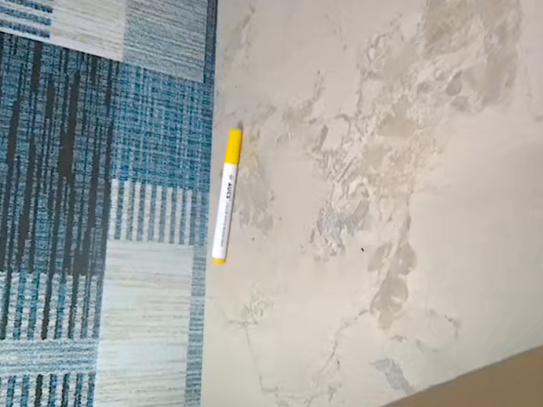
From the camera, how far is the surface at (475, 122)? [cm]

about 30.8 centimeters

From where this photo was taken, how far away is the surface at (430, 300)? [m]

about 0.325 meters

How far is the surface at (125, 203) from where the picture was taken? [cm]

about 67.6 centimeters

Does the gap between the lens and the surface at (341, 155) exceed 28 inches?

no

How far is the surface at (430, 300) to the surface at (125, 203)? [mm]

about 454 millimeters

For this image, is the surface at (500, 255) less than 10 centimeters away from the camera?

no

